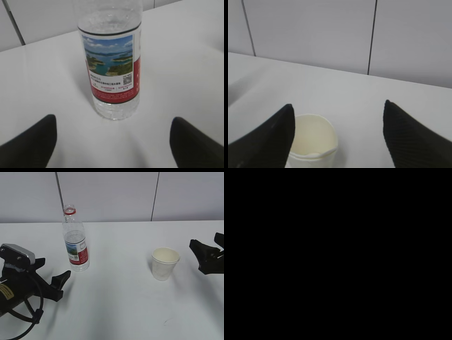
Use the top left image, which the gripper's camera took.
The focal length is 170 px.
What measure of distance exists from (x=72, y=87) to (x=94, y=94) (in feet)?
0.280

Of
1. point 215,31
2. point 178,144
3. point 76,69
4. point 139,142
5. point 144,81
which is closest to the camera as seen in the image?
point 178,144

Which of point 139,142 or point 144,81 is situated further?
point 144,81

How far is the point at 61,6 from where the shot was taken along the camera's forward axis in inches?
16.31

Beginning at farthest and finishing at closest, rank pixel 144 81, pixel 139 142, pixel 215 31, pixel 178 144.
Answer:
pixel 215 31, pixel 144 81, pixel 139 142, pixel 178 144

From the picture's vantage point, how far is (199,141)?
8.7cm

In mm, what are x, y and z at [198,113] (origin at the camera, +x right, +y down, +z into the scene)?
(110, 45, 221)

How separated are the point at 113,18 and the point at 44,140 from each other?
103 mm

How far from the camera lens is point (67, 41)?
0.410 metres

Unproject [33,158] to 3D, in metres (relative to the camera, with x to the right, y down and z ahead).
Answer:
(-0.040, 0.041, 0.088)

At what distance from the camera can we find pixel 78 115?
0.236 meters

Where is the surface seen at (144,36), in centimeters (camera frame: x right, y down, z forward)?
(7.4, -9.6, 39.8)

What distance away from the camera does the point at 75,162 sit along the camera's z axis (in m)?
0.186

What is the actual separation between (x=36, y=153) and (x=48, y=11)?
15.23 inches

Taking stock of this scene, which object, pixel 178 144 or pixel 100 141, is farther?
pixel 100 141

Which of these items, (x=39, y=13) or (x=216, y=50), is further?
(x=39, y=13)

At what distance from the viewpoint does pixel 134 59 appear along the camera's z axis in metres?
0.168

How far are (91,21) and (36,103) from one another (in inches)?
6.80

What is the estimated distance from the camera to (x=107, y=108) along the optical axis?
207mm

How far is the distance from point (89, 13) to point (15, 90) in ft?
0.705

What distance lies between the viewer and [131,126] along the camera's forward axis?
215 millimetres

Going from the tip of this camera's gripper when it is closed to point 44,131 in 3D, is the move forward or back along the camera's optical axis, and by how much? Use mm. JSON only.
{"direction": "back", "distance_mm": 21}

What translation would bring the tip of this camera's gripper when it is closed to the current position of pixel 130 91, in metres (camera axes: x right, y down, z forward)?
(0.017, -0.021, 0.069)

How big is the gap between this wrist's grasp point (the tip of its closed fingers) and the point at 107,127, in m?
0.101

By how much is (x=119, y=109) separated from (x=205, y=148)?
0.421 feet

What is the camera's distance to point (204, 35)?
1.234 feet

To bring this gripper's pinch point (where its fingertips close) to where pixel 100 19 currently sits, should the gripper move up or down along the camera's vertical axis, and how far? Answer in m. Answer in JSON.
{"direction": "up", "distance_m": 0.084}
